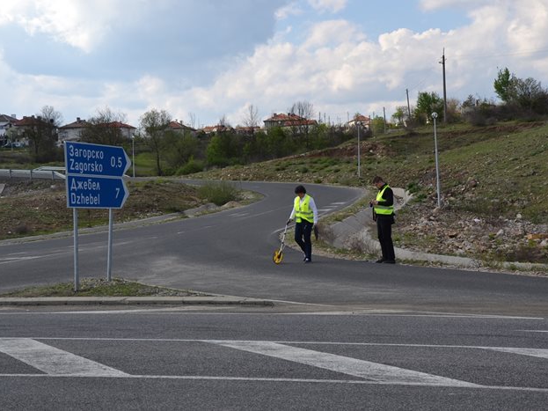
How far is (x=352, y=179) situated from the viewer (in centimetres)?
6237

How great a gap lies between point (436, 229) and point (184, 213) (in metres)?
20.8

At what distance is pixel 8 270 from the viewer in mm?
17725

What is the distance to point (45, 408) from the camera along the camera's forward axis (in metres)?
5.63

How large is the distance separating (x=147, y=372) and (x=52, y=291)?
6766 mm

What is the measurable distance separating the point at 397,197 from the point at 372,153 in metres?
36.3

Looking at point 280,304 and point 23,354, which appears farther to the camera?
point 280,304

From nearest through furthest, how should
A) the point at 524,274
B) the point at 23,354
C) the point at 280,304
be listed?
the point at 23,354, the point at 280,304, the point at 524,274

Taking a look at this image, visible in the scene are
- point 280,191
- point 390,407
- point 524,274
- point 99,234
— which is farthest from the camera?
point 280,191

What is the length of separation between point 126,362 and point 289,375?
1751 mm

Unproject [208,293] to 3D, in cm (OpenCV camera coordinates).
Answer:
(-113, 153, 1269)

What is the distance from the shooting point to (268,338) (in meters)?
8.42

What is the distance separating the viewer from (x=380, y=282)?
13651 mm

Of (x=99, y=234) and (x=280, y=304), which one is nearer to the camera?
(x=280, y=304)

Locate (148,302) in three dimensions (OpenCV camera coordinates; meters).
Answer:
(-2.05, 1.58, 11.91)

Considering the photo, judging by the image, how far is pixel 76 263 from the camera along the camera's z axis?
12.9 meters

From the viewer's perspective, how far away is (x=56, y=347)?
26.5 feet

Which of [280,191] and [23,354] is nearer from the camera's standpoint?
[23,354]

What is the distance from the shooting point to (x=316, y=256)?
18.6 meters

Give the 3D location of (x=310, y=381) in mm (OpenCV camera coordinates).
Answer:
(311, 1517, 6307)

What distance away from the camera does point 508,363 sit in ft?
22.5

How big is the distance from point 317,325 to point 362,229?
1889 centimetres

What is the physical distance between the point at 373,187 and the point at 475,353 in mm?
47330
